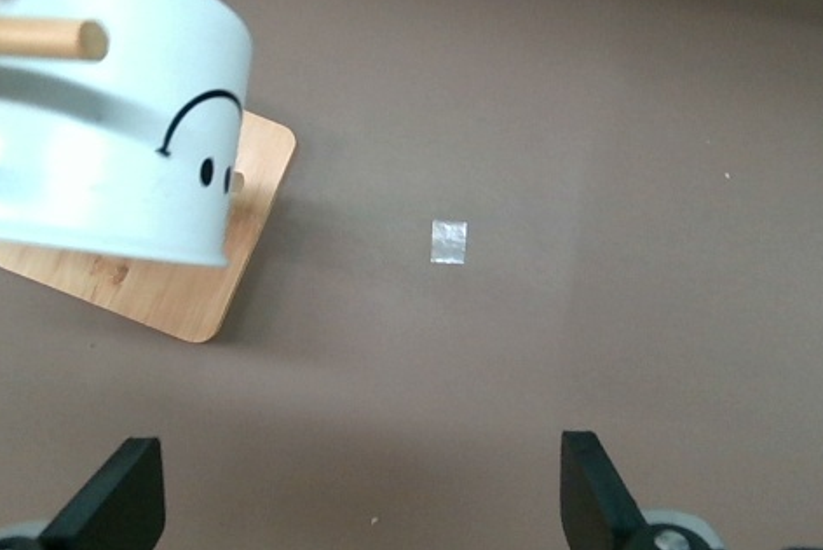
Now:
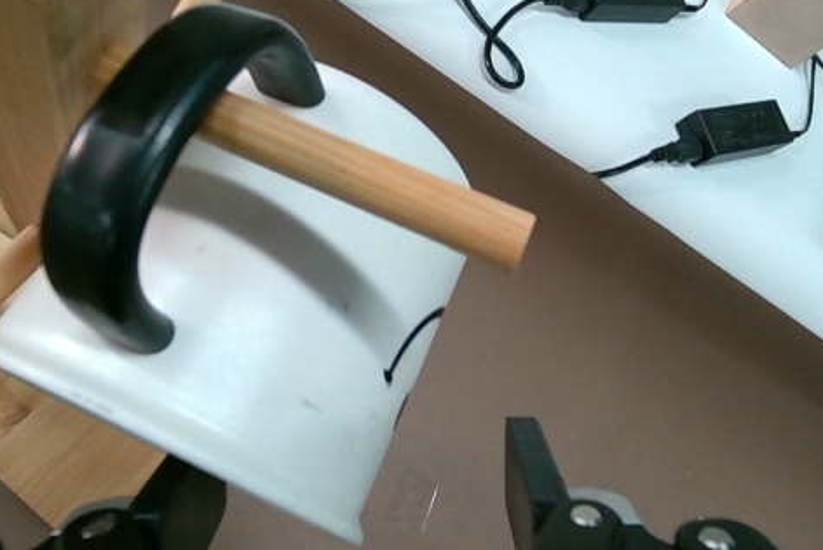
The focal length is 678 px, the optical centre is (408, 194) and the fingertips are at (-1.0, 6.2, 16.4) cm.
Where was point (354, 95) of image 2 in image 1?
out of view
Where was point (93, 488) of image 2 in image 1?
[194, 304]
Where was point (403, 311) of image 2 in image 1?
[158, 105]
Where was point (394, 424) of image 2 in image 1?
[200, 181]
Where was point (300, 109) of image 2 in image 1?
out of view
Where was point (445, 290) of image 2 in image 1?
[218, 76]
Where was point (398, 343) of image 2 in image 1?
[162, 127]
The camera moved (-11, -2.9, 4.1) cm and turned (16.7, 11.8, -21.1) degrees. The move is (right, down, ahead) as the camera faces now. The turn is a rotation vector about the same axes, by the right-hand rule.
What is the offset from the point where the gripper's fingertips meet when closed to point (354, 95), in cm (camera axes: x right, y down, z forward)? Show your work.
Match in image 1: out of view, so can't triangulate
Depth by eye ~ 15.4 cm
Right of the camera = (x - centre x) * depth / focal length = (354 - 408) * 15.4 / 678 = -1.2 cm
Down from the camera = (y - centre y) * depth / focal length = (95 - 194) * 15.4 / 678 = -2.2 cm
From the fingertips = (right, down, depth) - fingertips = (-1.2, -2.2, 15.4) - (-1.0, 6.2, 16.4) = (-0.2, -8.4, -1.0) cm
If I closed now, would that point be between the fingertips? no
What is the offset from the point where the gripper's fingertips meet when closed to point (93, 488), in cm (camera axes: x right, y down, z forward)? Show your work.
Match in image 1: (194, 304)
Lens distortion: small
Corrected for the turn = (194, 304) rotated by (-16.7, -11.8, 21.1) degrees = (-68, 409)
Shift in x = -68 - 93 = -161 px
Pixels from centre = -68 - 408 = -476 px
Depth = (focal length * move right - pixels from centre * move ahead) / shift = (678 * (-11) - (-476) * 4.1) / (-161) = (-7458 - (-1951.6)) / (-161) = -5506.4 / (-161) = 34.2 cm
Right of the camera ~ -16.1 cm
Down from the camera ~ 15.0 cm
From the fingertips = (right, down, depth) - fingertips = (-16.1, 15.0, 34.2) - (-1.0, 6.2, 16.4) = (-15.1, 8.8, 17.8) cm
If I closed now, would that point be between the fingertips? no
